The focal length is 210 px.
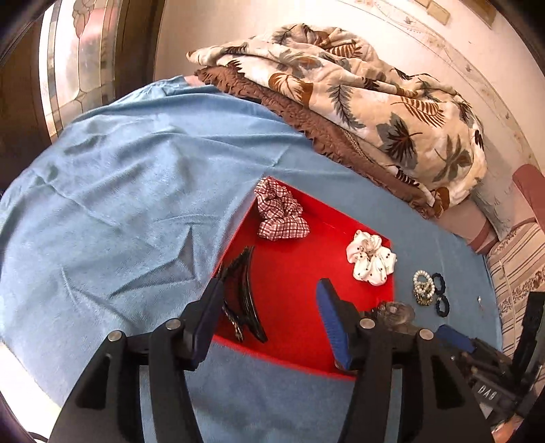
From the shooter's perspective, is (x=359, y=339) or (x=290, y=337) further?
(x=290, y=337)

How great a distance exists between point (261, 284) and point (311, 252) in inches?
3.66

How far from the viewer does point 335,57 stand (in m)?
0.456

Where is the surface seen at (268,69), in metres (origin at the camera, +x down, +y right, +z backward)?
(-0.410, -0.005, -0.427)

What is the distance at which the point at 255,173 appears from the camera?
358mm

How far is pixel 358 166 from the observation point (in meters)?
0.496

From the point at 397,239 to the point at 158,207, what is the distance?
0.452m

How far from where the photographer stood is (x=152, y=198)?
0.262m

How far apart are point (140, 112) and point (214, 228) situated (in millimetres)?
377

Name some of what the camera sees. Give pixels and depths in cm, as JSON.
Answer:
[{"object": "red tray", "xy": [292, 326], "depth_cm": 21.9}, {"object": "checked scrunchie", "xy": [280, 215], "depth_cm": 27.7}, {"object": "white dotted scrunchie", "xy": [370, 261], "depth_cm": 27.9}]

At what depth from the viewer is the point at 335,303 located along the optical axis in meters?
0.093

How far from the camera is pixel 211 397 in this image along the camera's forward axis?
14.5 cm

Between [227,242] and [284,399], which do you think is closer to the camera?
[284,399]

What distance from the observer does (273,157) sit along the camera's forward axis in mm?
410

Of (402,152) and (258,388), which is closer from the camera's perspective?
(258,388)

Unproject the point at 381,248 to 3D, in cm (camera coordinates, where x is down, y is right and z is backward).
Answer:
(3.3, 17.4, -29.6)

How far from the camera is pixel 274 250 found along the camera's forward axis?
0.273 meters

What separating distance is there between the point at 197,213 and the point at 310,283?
178 mm
